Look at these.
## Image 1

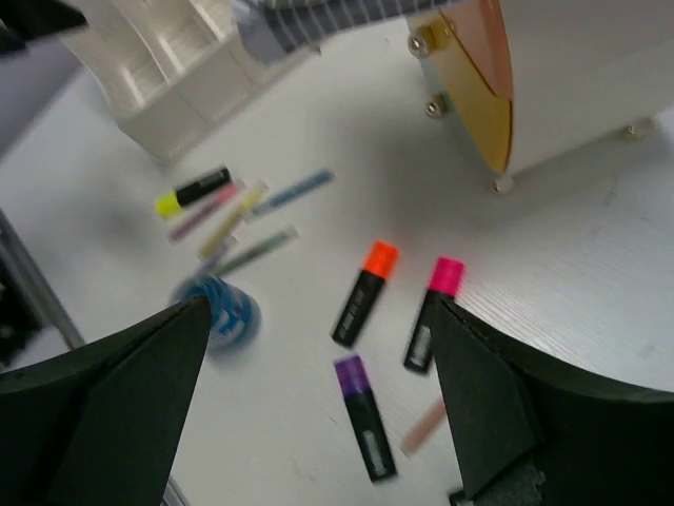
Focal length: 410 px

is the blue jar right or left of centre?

left

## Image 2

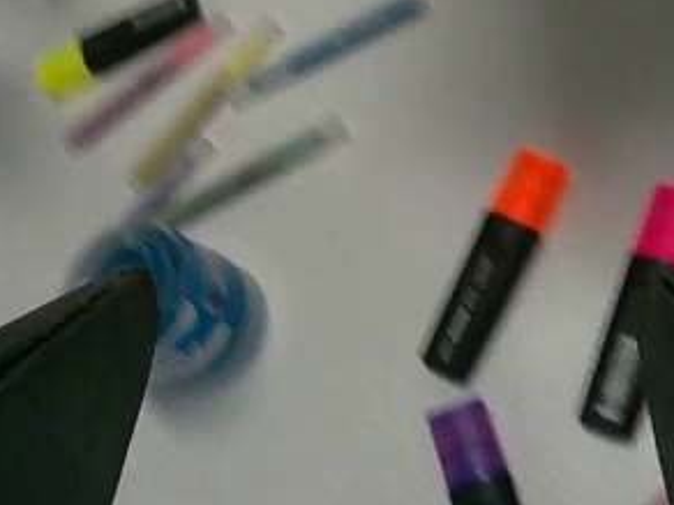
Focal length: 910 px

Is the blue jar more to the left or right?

left

